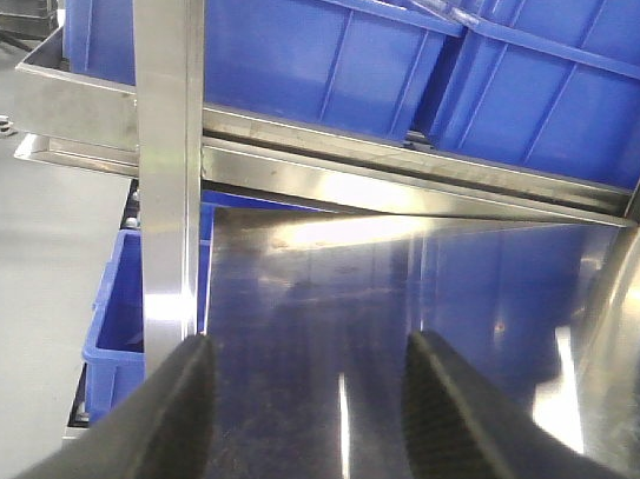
camera-nearest of the spot at pixel 97,52 and the spot at pixel 501,474 = spot at pixel 501,474
the spot at pixel 501,474 ↔ the spot at pixel 349,85 distance (cm) = 70.3
the spot at pixel 349,85 z-depth (cm) = 73.8
estimated 3D distance, the spot at pixel 448,179 to the spot at pixel 58,284 (cm) = 131.5
